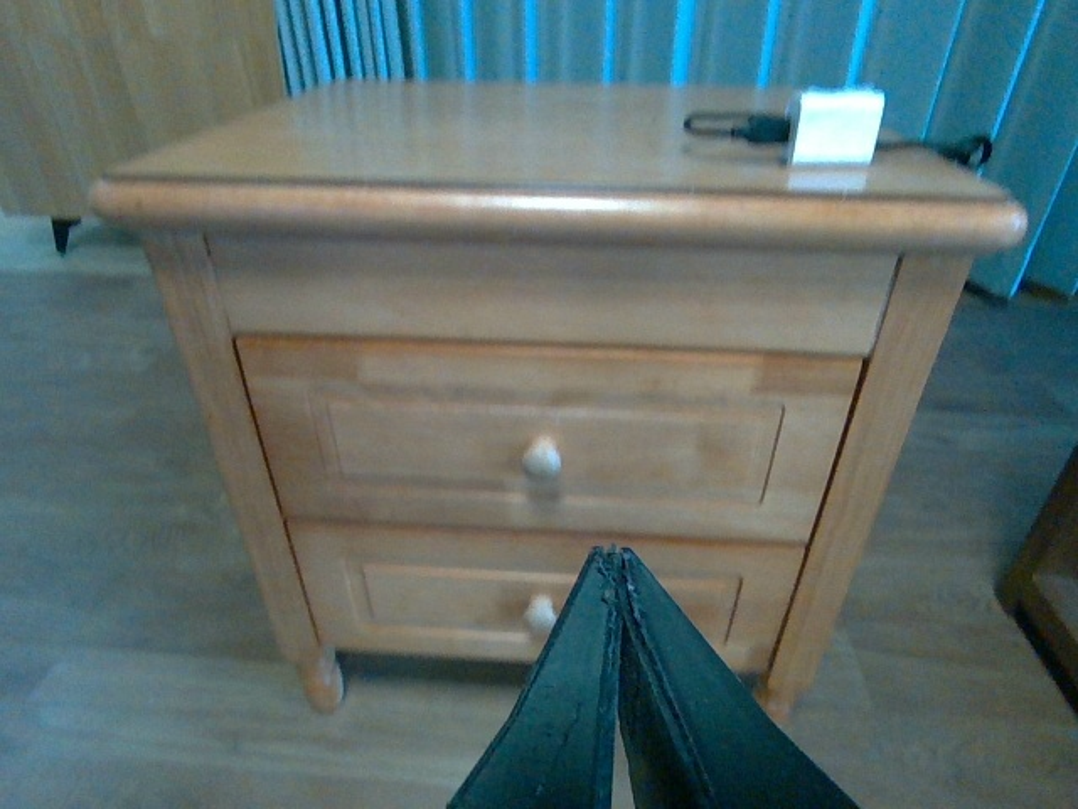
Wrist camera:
Suppose the white charger block at [832, 122] is moved to where the round pale knob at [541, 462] now sits. Which way does it go in the image, right or left? Return JSON. -> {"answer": "left"}
If you stood facing the lens, would the white charger block at [832, 122] be on your right compared to the round pale knob? Return JSON. -> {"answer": "no"}
After a quarter turn clockwise of the image, which of the round pale knob or the white charger block at [832, 122] lies closer to the right edge? Return JSON. -> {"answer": "the white charger block"}
If a gripper is opened to exactly fit the white charger block at [832, 122] and then used on the drawer at [432, 433], would the opening be too wide or too narrow? Return JSON. -> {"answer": "too narrow"}
Treating the picture as a map oriented with south at the top, which is further south: the white charger block at [832, 122] or the round pale knob? Return JSON. -> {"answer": "the white charger block"}
